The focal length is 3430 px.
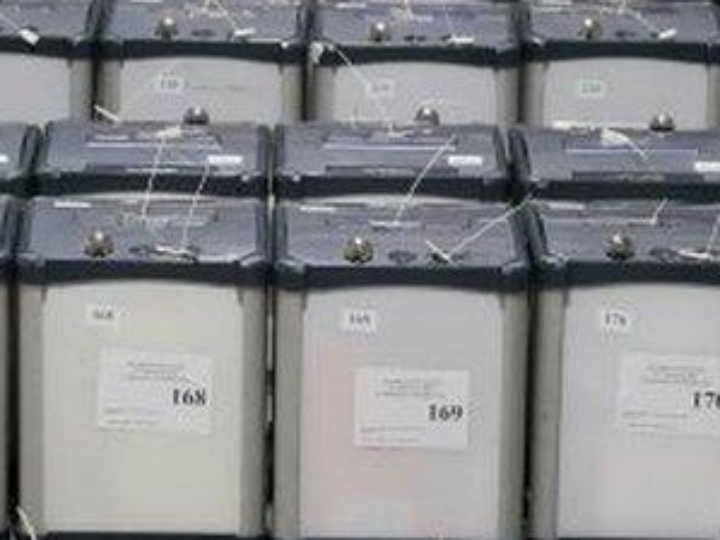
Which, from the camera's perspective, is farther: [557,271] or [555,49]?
[555,49]

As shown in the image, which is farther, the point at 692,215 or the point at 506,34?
the point at 506,34

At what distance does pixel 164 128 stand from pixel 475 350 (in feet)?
4.62

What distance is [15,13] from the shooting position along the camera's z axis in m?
9.92

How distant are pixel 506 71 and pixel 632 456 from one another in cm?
227

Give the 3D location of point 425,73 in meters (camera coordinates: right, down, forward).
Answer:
(0.19, -0.56, 9.80)

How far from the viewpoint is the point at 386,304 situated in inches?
300

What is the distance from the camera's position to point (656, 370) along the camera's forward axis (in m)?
7.74

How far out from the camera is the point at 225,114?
9811mm

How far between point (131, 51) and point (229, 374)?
7.57 feet

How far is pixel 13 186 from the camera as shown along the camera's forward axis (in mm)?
8231

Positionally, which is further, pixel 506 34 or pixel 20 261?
pixel 506 34

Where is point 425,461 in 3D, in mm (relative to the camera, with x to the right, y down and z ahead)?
(145, 429, 7726)

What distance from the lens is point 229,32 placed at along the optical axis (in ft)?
32.2

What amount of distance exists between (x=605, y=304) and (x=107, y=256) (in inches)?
44.0

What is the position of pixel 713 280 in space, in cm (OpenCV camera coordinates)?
(79, 2, 767)

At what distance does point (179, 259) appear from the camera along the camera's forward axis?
759cm

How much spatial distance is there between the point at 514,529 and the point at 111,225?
3.75ft

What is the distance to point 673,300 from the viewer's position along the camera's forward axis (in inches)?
303

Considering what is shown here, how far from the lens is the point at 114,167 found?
8.30 m

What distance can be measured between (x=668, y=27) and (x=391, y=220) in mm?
2350
